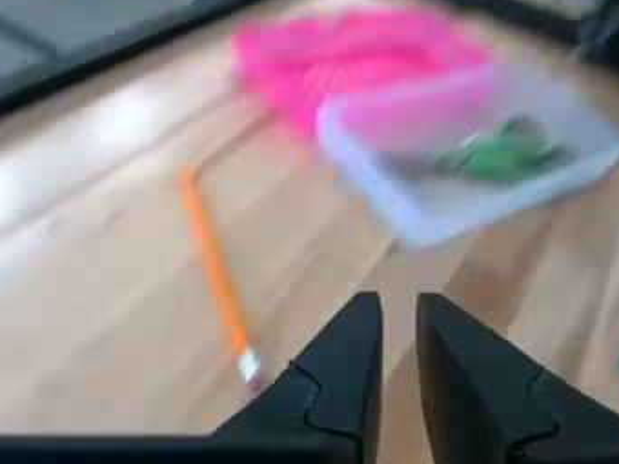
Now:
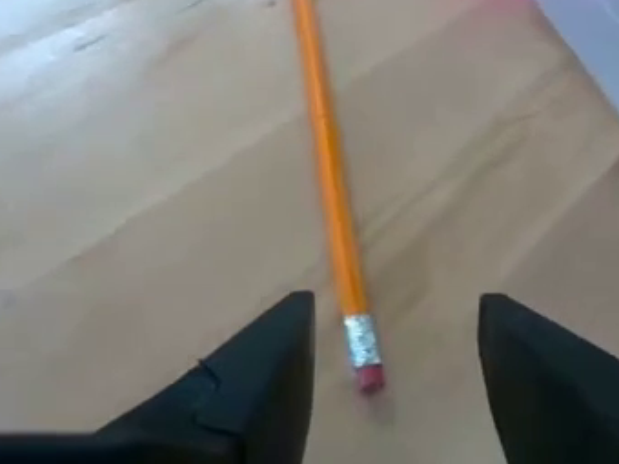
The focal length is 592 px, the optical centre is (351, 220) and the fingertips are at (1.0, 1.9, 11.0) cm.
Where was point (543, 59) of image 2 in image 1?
[337, 197]
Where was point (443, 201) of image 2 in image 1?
[288, 287]
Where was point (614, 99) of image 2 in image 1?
[380, 214]
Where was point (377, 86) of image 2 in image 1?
[242, 228]
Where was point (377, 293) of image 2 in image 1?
[258, 340]
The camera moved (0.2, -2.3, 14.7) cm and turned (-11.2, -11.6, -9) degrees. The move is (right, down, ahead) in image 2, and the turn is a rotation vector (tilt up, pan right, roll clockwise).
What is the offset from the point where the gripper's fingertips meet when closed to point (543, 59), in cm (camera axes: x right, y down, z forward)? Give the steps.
Same point in image 1: (337, 197)
Lens distortion: small
Corrected for the turn = (337, 197) rotated by (11.2, 11.6, 9) degrees = (473, 85)
Shift in x = 473 − 543 = -70 px
Pixels from centre = 473 − 351 = 122 px
Depth = (focal length × move right − pixels from centre × move ahead) / shift = (592 × 0.2 − 122 × 14.7) / (-70) = (118.4 − 1793.4) / (-70) = -1675 / (-70) = 23.9 cm
Right of the camera = (x − centre x) × depth / focal length = (543 − 351) × 23.9 / 592 = 7.8 cm
Down from the camera = (y − centre y) × depth / focal length = (59 − 220) × 23.9 / 592 = -6.5 cm
From the fingertips = (right, down, depth) − fingertips = (7.8, -6.5, 23.9) − (1.0, 1.9, 11.0) = (6.8, -8.4, 12.9) cm
Would closing now pinch that exact spot? no
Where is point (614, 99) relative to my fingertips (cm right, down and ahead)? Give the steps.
Same point in image 1: (380, 214)
Lens distortion: small
Corrected for the turn = (380, 214) rotated by (11.2, 11.6, 9) degrees = (515, 109)
Shift in x = 515 − 614 = -99 px
Pixels from centre = 515 − 351 = 164 px
Depth = (focal length × move right − pixels from centre × move ahead) / shift = (592 × 0.2 − 164 × 14.7) / (-99) = (118.4 − 2410.8) / (-99) = -2292.4 / (-99) = 23.2 cm
Right of the camera = (x − centre x) × depth / focal length = (614 − 351) × 23.2 / 592 = 10.3 cm
Down from the camera = (y − centre y) × depth / focal length = (99 − 220) × 23.2 / 592 = -4.7 cm
From the fingertips = (right, down, depth) − fingertips = (10.3, -4.7, 23.2) − (1.0, 1.9, 11.0) = (9.3, -6.6, 12.2) cm
Would closing now pinch that exact spot? no
